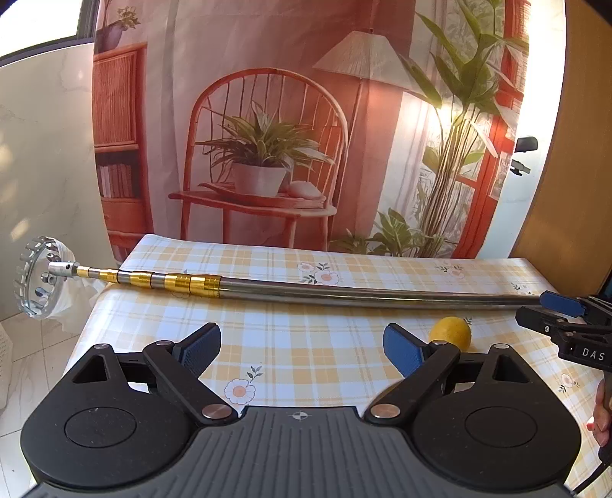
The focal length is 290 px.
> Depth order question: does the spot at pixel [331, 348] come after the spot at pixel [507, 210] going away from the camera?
no
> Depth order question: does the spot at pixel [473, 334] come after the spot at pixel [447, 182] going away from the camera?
no
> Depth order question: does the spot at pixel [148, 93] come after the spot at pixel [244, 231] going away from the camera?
no
